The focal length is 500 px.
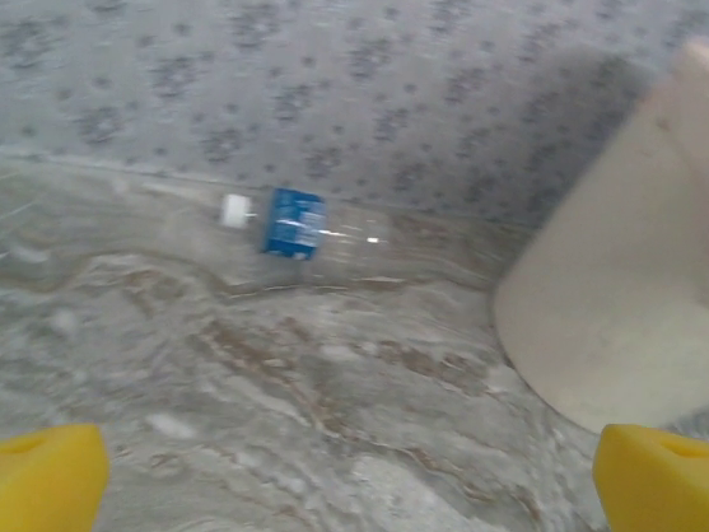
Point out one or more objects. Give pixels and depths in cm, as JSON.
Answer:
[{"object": "grey flowered wall", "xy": [311, 49], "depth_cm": 46.3}, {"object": "blue-label bottle", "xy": [298, 224], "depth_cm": 44.7}, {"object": "marbled table", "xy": [311, 456], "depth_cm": 36.5}]

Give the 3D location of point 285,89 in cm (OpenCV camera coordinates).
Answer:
(-6.8, -17.3, 48.8)

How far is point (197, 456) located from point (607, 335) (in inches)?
13.90

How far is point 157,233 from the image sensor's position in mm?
446

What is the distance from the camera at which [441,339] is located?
0.503 m

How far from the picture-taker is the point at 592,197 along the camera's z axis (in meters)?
0.456

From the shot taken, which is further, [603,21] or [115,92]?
[603,21]

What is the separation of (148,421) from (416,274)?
0.321 meters

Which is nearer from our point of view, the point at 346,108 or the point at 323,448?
the point at 323,448

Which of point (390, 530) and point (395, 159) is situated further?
point (395, 159)

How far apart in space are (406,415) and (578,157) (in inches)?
18.17

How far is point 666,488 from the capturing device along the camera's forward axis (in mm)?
75

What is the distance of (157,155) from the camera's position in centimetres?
50.2

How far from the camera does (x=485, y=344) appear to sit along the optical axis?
20.68 inches

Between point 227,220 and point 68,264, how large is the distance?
0.437 feet

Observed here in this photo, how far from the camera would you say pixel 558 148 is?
2.168 ft

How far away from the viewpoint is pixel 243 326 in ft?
1.371

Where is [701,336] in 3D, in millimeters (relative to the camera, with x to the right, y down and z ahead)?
(274, 56, 396)
